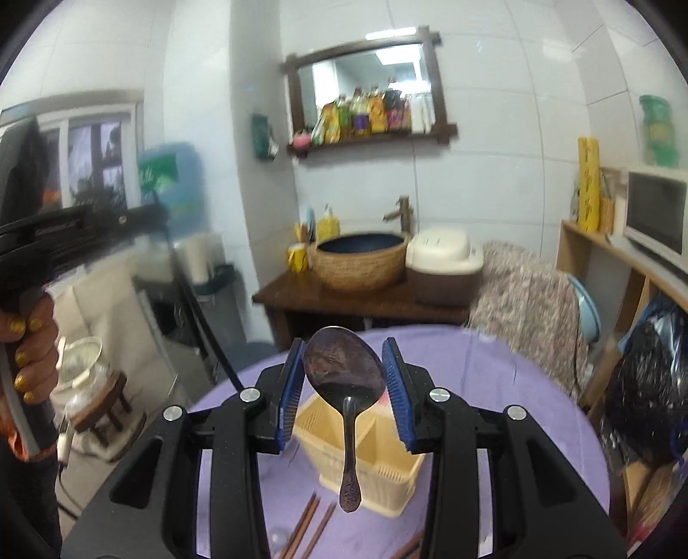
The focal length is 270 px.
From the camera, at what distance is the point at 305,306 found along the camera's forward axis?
914 millimetres

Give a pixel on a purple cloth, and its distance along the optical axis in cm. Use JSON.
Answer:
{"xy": [494, 387], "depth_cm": 40.9}

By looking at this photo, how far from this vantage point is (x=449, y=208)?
1.06 meters

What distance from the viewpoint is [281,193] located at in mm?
1159

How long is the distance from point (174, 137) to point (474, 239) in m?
1.47

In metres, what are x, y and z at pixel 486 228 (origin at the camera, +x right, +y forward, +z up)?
(0.626, 1.025, 0.218)

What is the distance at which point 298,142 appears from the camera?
1.06m

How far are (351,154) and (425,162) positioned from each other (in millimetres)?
335

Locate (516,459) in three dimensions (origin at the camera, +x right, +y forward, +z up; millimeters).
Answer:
(43, 43, -45)

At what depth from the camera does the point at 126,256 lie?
0.86m

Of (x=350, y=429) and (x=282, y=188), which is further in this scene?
(x=282, y=188)

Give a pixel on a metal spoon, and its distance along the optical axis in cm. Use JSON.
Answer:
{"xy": [344, 369], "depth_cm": 11.0}

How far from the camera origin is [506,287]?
2.227 ft

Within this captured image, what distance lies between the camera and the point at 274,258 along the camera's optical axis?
3.728 ft

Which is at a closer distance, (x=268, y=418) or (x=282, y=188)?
(x=268, y=418)

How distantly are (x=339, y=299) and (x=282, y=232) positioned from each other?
49.0 cm

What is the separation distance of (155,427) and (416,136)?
1.12m

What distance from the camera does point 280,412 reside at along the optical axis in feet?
0.23

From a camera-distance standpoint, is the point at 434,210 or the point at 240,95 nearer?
the point at 240,95
